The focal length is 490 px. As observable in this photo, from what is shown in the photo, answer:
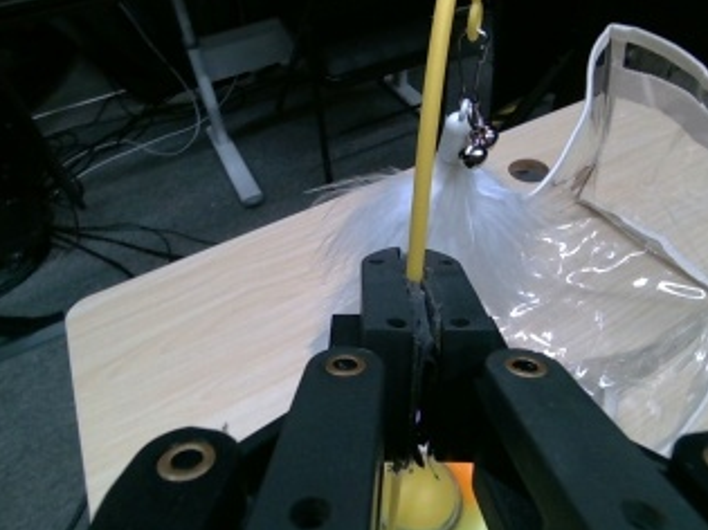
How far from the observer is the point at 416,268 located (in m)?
0.105

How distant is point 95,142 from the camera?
76.69 inches

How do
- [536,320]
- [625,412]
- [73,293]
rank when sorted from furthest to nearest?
[73,293] > [536,320] > [625,412]

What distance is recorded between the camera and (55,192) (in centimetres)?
170.7

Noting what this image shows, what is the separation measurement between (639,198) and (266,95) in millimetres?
1807

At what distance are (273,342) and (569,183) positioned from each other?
367mm

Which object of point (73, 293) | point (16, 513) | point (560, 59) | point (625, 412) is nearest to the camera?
point (625, 412)

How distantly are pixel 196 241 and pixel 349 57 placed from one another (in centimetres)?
71.2

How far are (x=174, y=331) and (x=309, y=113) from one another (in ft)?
5.347

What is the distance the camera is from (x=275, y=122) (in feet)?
6.360

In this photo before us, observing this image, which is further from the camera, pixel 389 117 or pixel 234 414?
pixel 389 117

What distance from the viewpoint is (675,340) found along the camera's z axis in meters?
0.424

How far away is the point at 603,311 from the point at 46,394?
1.253 m

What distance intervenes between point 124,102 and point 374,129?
1.106 metres

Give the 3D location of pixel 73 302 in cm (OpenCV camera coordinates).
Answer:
(-79.4, 10.5, 138.9)

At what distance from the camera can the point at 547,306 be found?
1.511 feet

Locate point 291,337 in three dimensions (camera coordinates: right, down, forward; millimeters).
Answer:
(-60, 69, 466)

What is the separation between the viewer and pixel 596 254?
1.638ft

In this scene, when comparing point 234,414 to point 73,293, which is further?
point 73,293

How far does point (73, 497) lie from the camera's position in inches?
39.75

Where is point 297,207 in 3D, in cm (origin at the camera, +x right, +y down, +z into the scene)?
(-18.0, -18.5, 158.1)

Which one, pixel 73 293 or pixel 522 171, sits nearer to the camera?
pixel 522 171

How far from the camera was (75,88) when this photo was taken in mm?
2018
